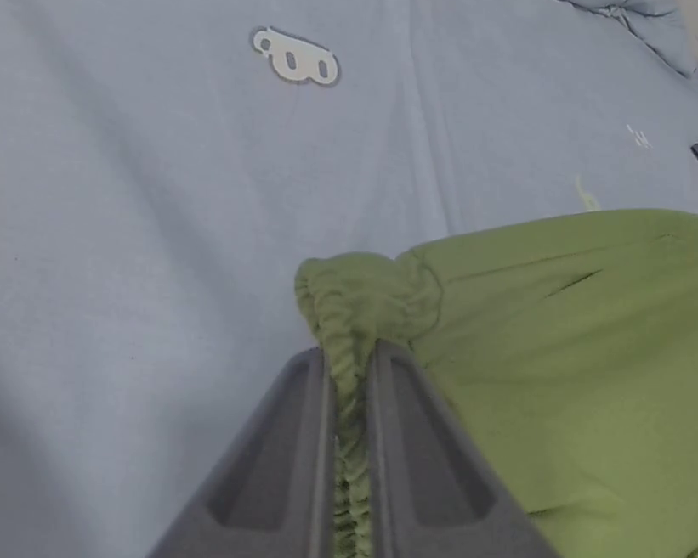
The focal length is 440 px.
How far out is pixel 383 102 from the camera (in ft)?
0.762

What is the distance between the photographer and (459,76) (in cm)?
27.9

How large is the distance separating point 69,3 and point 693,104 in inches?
36.38

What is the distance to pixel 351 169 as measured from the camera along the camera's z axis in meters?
0.205

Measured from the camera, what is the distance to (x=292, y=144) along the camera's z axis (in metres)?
0.193

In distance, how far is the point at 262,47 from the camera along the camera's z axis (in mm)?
201

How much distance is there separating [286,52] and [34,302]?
0.552ft

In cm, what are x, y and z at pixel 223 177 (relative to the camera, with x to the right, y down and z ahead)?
(-5.1, -3.9, 17.1)

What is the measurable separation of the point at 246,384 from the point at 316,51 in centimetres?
17.4

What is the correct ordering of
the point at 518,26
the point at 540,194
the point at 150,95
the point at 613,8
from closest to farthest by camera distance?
the point at 150,95
the point at 540,194
the point at 518,26
the point at 613,8

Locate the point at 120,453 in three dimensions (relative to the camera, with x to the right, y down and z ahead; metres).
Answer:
(-0.068, 0.057, 0.128)

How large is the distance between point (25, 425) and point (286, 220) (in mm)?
118

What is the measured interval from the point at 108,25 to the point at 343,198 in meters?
0.136

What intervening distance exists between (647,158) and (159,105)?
1.534 feet

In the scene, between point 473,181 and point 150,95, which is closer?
point 150,95

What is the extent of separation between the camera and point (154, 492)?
0.427 ft

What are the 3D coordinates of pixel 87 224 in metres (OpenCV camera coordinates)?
(-0.091, -0.014, 0.140)

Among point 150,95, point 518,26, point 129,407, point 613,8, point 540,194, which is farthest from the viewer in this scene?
point 613,8

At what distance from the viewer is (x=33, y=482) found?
0.113m

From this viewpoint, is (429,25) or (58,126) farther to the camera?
(429,25)

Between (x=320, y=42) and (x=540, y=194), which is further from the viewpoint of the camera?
(x=540, y=194)

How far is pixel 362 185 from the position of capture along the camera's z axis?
0.205 metres

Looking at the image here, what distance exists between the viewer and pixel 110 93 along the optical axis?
0.155 meters
